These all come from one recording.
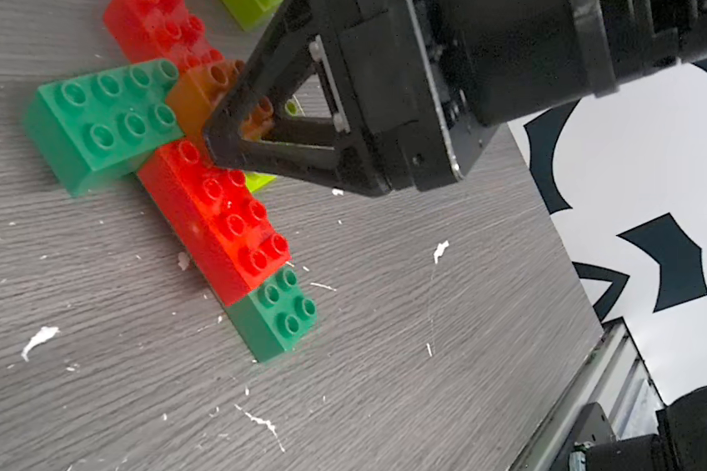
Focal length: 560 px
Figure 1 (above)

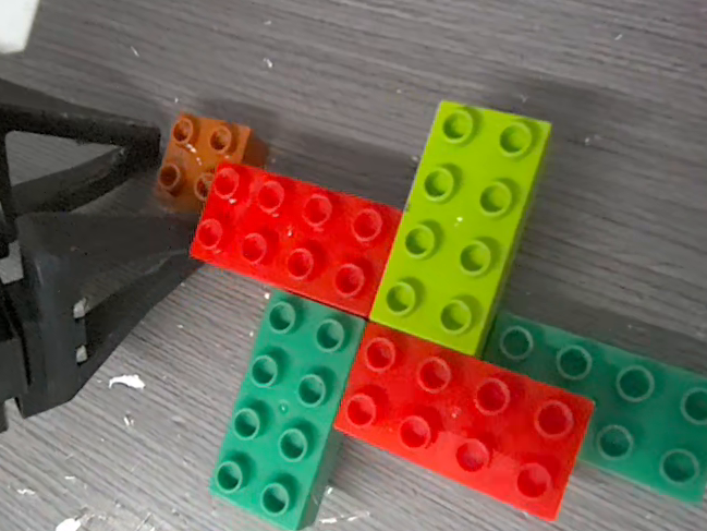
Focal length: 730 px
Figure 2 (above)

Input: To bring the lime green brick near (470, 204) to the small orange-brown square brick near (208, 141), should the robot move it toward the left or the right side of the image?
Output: left
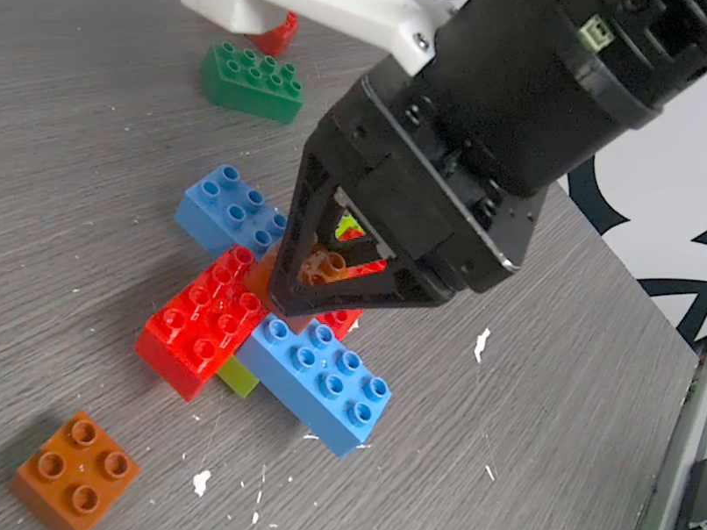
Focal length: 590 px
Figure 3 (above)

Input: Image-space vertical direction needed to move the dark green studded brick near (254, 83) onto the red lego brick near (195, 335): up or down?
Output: down
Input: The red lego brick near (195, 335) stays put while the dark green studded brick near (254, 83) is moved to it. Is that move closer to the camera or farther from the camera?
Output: closer
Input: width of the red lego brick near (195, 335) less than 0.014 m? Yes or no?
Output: No
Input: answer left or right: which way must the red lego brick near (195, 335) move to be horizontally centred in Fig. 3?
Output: right
